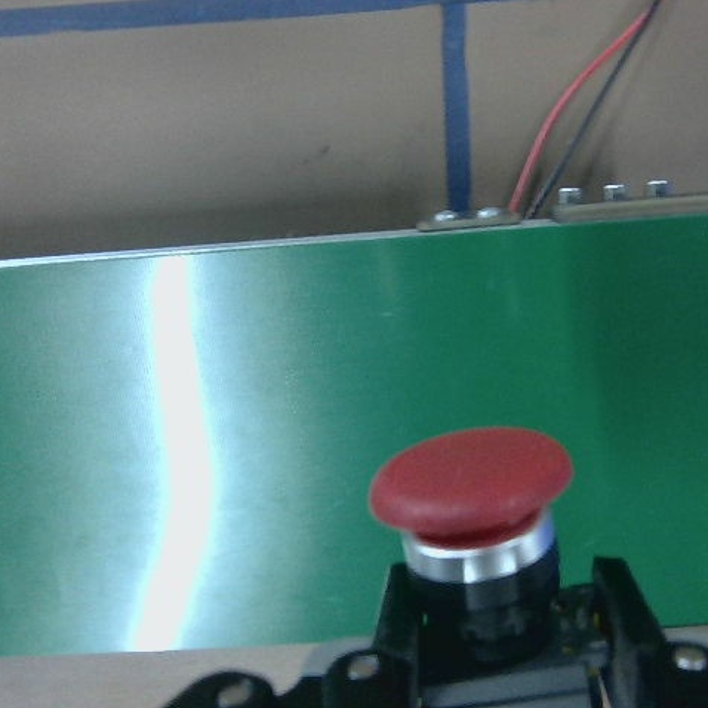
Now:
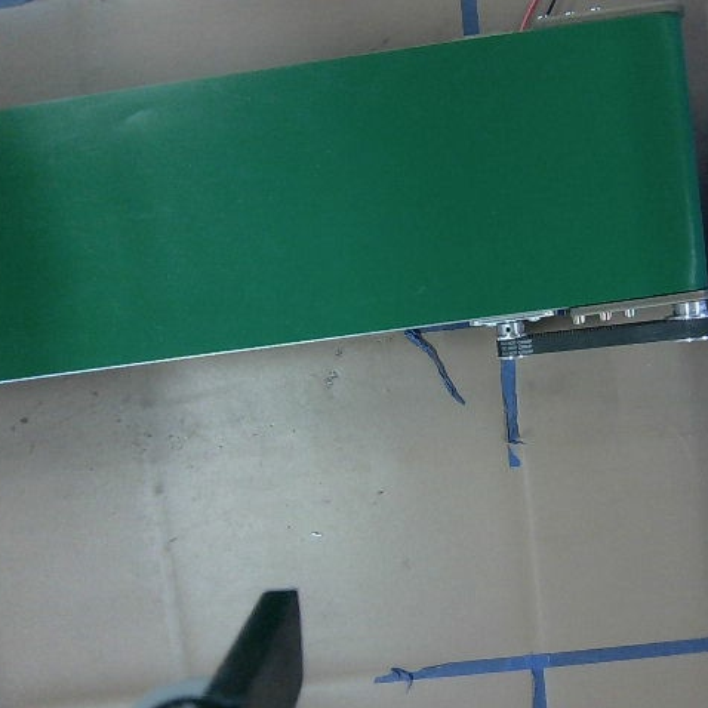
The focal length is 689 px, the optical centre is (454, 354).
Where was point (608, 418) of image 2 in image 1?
hidden
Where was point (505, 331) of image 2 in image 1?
hidden
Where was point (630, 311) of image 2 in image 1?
hidden
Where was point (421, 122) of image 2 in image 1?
[360, 351]
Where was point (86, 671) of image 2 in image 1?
out of view
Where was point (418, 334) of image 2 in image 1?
hidden
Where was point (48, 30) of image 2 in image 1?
out of view
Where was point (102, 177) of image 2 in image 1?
out of view
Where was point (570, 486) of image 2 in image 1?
out of view
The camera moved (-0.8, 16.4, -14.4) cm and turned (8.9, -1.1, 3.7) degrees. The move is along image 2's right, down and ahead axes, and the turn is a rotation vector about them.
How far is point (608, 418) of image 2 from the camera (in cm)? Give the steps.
In image 1: hidden, so can't triangulate
Estimated depth ~ 46.1 cm
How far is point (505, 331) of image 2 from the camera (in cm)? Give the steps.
In image 1: hidden, so can't triangulate
Estimated depth ~ 40.9 cm
